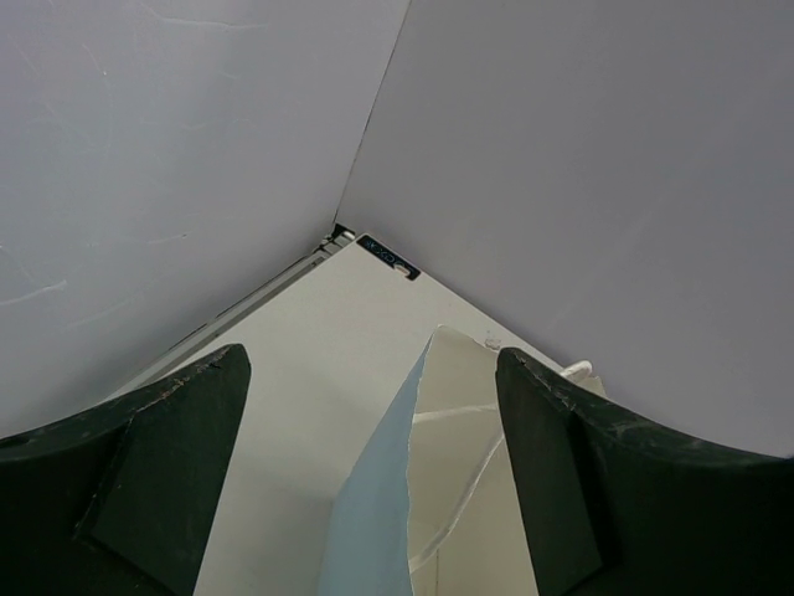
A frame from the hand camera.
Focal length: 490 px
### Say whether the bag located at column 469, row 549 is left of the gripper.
Nope.

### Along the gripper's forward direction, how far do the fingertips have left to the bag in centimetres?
3.5 cm.

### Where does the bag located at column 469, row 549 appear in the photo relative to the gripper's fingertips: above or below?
Below.

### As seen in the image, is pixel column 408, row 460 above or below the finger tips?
Below.

